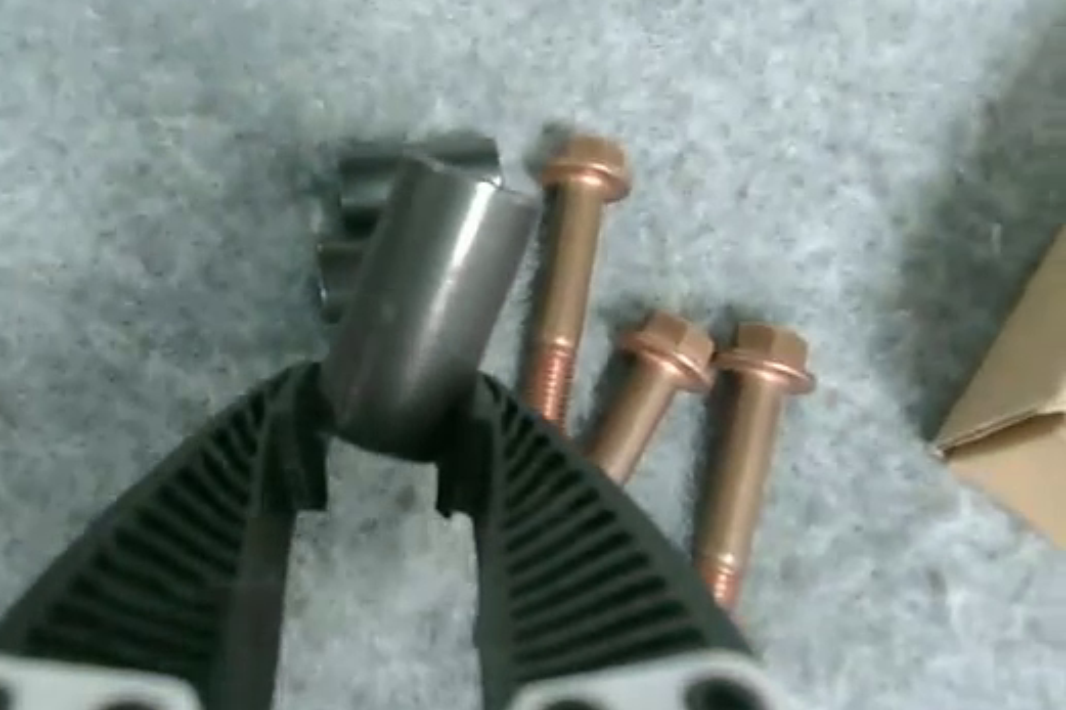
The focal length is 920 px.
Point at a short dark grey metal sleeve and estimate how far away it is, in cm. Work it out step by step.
Location: (449, 242)
Opposite edges: (369, 449), (474, 178)
Apparent span = √((474 − 369)² + (449 − 178)²) = 291 px
Physical span ≈ 3.8 cm
Depth = focal length × physical span / apparent span = 920 × 3.8 / 291 = 12.0 cm
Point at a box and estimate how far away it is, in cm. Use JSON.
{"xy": [999, 438], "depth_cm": 16.4}
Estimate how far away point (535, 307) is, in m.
0.194
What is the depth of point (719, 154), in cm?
21.0
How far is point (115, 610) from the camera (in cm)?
8.3
